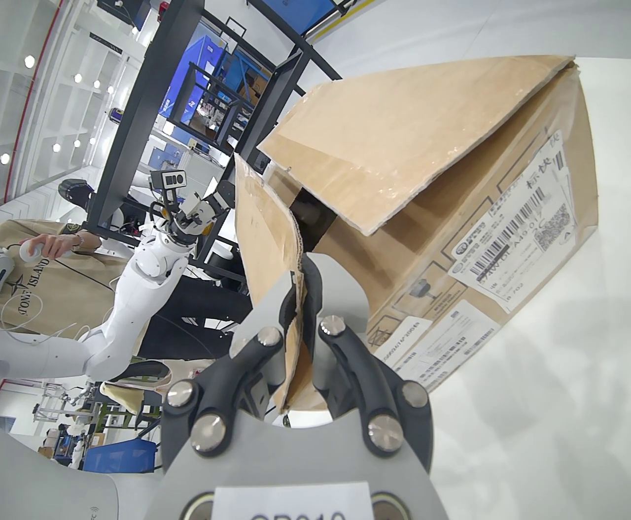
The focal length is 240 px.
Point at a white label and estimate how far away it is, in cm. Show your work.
Position in the image: (327, 501)
Opposite edges: (214, 501), (370, 501)
Apparent size = 370 − 214 = 156 px
True size ≈ 3.2 cm
Distance from the camera = focal length × true size ÷ apparent size = 240 × 3.2 ÷ 156 = 4.9 cm
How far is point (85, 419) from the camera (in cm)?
270.0
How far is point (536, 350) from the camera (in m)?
0.185
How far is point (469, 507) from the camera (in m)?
0.176
